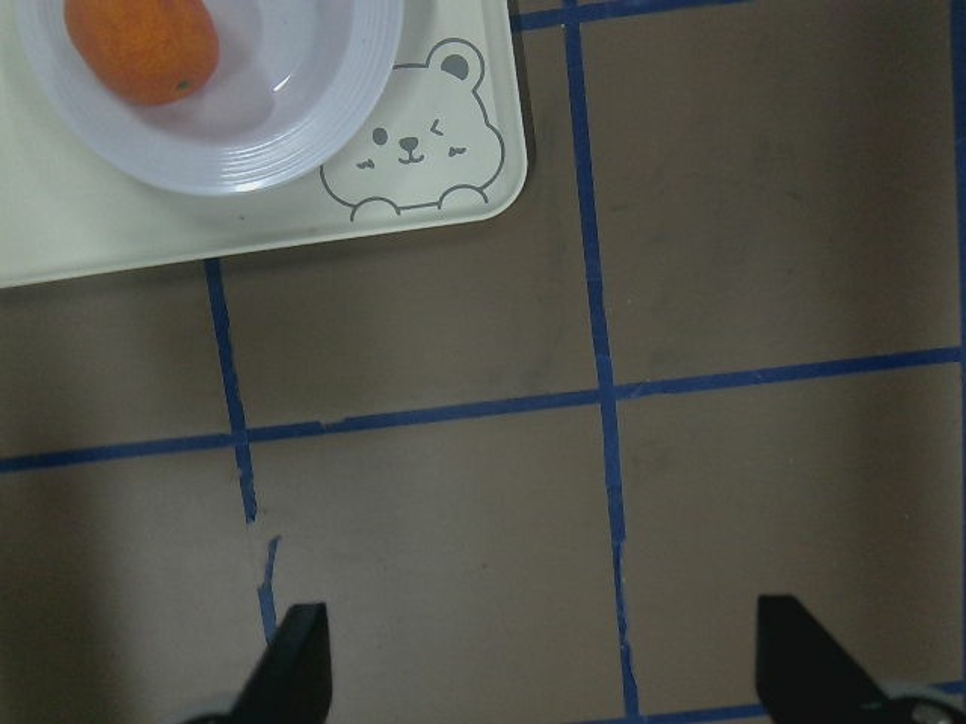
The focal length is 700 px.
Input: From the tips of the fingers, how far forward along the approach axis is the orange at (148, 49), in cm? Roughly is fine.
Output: 24 cm
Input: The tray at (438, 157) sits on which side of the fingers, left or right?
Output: Left
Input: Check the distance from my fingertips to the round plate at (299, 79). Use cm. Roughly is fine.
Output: 38 cm
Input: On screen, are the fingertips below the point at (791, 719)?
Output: No
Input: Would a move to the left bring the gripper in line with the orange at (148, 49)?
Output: Yes
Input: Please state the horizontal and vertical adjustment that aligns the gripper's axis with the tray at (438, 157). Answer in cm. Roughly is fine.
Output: 4 cm left, 15 cm up
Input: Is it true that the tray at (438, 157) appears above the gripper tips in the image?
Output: Yes
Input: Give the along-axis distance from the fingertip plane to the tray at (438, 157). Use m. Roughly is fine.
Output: 0.30 m
